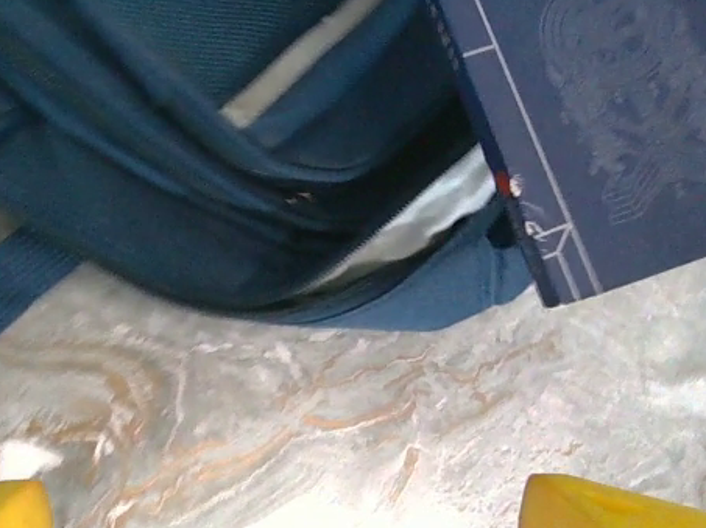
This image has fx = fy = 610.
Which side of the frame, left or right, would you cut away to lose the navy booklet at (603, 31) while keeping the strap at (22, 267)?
right
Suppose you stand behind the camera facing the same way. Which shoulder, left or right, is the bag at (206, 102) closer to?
left
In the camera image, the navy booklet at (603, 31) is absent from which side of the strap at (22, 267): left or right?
left
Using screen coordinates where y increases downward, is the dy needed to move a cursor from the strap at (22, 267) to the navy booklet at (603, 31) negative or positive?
negative
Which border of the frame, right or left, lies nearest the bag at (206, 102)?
left
